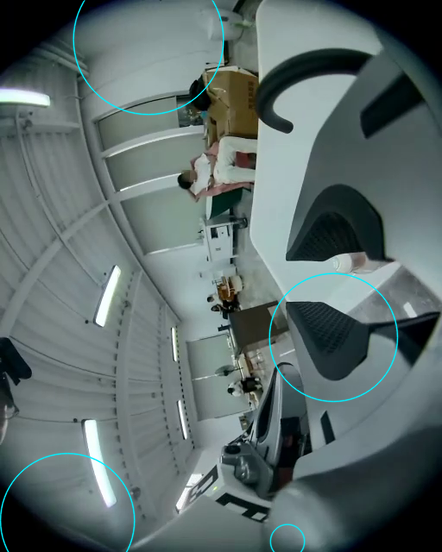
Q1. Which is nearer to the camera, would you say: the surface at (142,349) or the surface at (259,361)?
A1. the surface at (142,349)

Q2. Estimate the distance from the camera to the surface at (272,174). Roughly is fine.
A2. 0.5m

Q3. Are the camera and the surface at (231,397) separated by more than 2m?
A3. yep

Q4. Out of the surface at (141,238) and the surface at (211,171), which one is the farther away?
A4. the surface at (141,238)

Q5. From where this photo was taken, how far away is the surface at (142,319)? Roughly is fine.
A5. 3.1m

